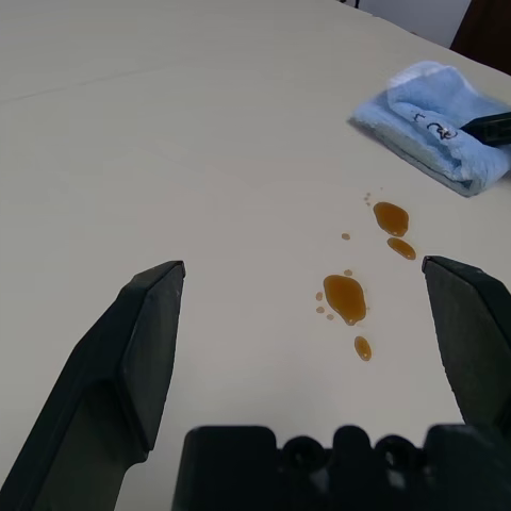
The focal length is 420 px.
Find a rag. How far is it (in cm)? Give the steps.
Position in the image: (416, 117)
Endpoints: (389, 85), (508, 169)
Apparent span = sqrt((508 - 389)**2 + (169 - 85)**2) = 146 px
True span ~ 14.9 cm
Distance from the camera = focal length * true span / apparent span = 420 * 14.9 / 146 = 42.9 cm
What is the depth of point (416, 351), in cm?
27.2
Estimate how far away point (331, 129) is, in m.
0.451
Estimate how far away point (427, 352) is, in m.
0.273
